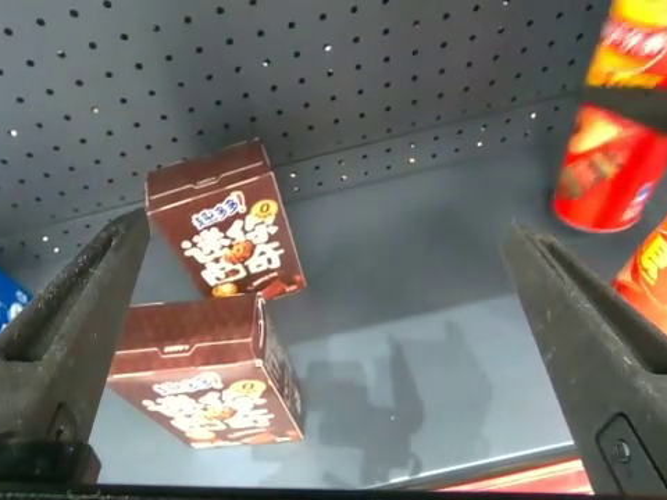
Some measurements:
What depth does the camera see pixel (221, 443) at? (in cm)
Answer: 33.8cm.
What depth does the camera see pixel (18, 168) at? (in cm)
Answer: 38.9cm.
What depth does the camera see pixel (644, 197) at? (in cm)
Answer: 40.7cm.
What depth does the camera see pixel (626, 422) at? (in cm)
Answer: 8.0cm.
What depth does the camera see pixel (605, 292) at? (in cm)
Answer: 9.8cm.
